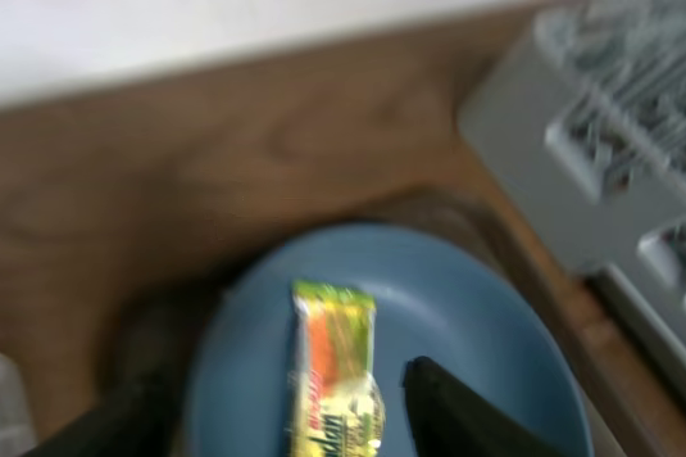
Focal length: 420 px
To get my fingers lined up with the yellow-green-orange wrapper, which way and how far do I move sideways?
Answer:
For the yellow-green-orange wrapper: 2.6 centimeters to the right.
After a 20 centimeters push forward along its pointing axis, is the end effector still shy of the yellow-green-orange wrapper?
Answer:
Nope.
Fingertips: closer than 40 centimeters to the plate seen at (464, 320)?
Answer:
Yep.
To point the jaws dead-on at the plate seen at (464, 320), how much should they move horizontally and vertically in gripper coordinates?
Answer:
Move 11.3 centimeters to the right and 9.4 centimeters down.
